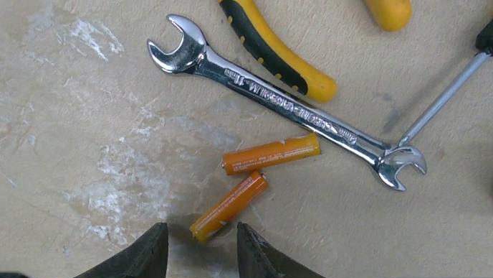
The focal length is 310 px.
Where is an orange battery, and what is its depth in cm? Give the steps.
Position in the image: (250, 188)
Edges: (194, 237), (264, 175)
Size in the image = sqrt((264 - 194)^2 + (237 - 175)^2) = 94 px
Physical size ≈ 4.3 cm
Distance from the camera = focal length * physical size / size in the image = 310 * 4.3 / 94 = 14.2 cm
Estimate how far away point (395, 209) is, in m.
0.15
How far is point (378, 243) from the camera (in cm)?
15.2
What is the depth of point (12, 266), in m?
0.17
